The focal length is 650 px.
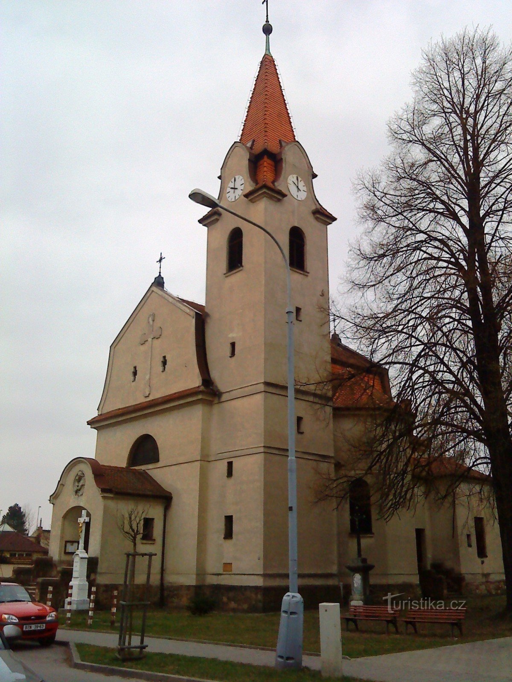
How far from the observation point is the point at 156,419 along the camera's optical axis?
2962 cm

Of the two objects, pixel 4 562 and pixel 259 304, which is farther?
pixel 4 562

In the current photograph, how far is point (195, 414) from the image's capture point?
27.2m

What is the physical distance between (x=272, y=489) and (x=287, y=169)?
14.4 metres

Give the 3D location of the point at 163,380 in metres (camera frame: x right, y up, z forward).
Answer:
(-4.22, -1.79, 29.89)

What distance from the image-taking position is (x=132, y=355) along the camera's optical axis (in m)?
32.8

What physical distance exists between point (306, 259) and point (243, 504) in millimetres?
11061

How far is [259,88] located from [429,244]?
1734 centimetres

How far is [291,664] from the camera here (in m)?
10.7

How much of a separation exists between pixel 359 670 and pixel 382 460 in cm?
953

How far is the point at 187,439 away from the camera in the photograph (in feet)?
89.9

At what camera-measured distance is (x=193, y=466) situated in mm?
26625

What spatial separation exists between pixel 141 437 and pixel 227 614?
1013 cm

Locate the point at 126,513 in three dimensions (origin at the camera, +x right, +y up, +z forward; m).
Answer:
(-5.12, -6.87, 25.94)

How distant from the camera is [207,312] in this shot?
29203 millimetres

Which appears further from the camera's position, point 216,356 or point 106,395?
point 106,395

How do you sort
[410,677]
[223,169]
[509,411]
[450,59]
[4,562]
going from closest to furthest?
[410,677] < [509,411] < [450,59] < [223,169] < [4,562]

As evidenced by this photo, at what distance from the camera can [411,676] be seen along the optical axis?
33.3 ft

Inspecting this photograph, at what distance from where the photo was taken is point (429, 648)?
1322cm

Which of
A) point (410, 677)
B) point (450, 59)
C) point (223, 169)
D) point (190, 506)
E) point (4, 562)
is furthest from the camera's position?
point (4, 562)

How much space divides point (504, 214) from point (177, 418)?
15.7 m

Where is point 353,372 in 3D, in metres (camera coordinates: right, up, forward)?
(3.12, -1.01, 20.83)

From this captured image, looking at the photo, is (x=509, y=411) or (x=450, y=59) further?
(x=450, y=59)
